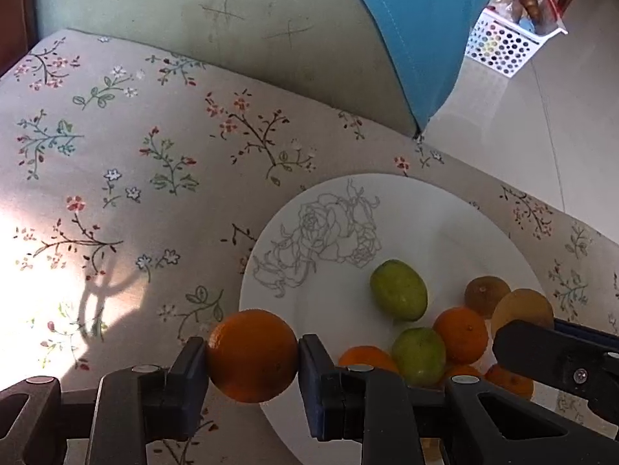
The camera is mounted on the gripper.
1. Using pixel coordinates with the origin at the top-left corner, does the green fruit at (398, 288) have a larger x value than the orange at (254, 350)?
yes
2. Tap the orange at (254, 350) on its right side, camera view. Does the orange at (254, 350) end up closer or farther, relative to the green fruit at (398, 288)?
farther
